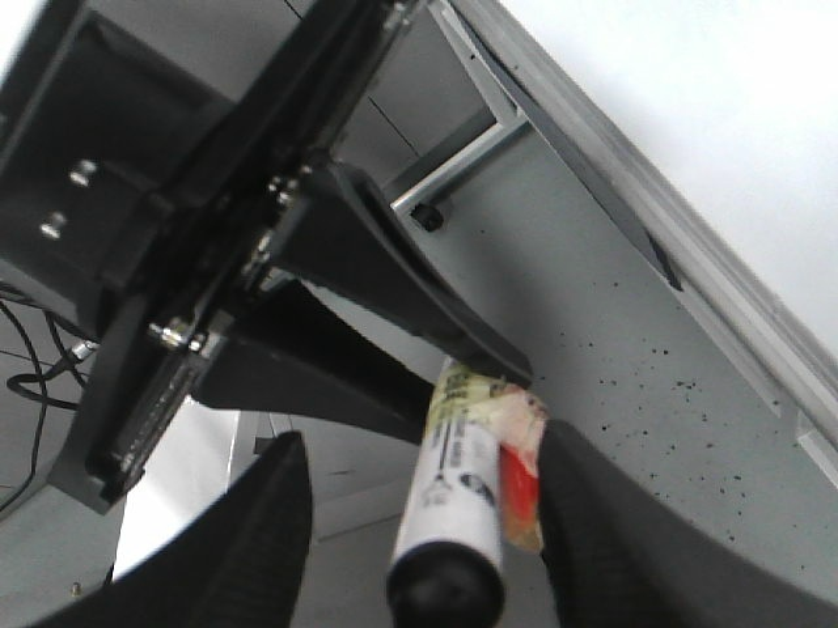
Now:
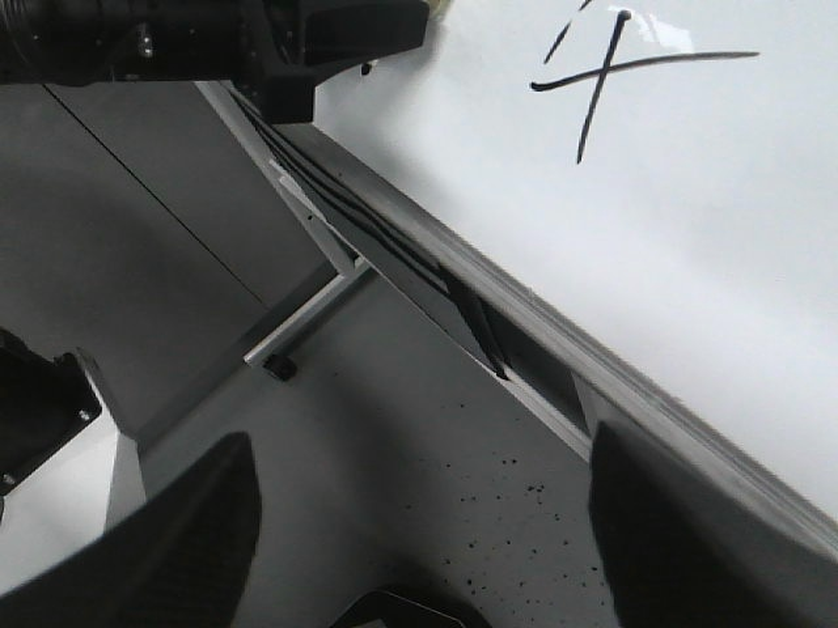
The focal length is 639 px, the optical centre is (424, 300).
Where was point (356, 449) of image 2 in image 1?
[496, 312]
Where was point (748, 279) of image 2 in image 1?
out of view
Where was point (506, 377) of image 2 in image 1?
[680, 288]
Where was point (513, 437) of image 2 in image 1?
[669, 327]
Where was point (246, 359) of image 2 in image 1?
[394, 206]
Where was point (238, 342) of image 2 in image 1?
[387, 187]
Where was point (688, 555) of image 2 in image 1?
on the gripper
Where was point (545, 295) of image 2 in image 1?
[800, 307]
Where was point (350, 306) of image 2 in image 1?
[504, 159]
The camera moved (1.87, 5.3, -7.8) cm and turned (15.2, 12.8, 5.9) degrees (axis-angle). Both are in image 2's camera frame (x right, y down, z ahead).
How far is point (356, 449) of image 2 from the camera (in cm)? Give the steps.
Match in image 1: (496, 312)
Lens distortion: small
Without the rotation = (496, 312) rotated by (-15.2, -12.8, -5.9) degrees = (362, 487)
Shift in y = 487 - 449 = 38 px
Pixels from centre = 487 - 300 = 187 px
Depth = (focal length × move down - pixels from centre × move ahead) / shift = (639 × 5.3 - 187 × (-7.8)) / 38 = (3386.7 - (-1458.6)) / 38 = 4845.3 / 38 = 127.5 cm
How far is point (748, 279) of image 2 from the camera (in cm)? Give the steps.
Match in image 1: out of view, so can't triangulate
Depth by eye ≈ 23.1 cm
